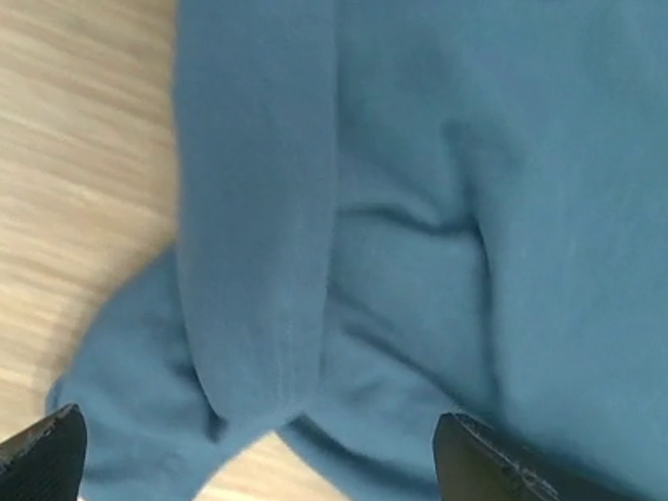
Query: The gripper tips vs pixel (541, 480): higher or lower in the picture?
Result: Higher
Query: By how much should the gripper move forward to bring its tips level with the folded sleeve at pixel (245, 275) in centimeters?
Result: Approx. 9.1 cm
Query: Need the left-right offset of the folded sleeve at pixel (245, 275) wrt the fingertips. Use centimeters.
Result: 0.8 cm to the left
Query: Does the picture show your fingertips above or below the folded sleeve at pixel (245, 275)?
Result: Below
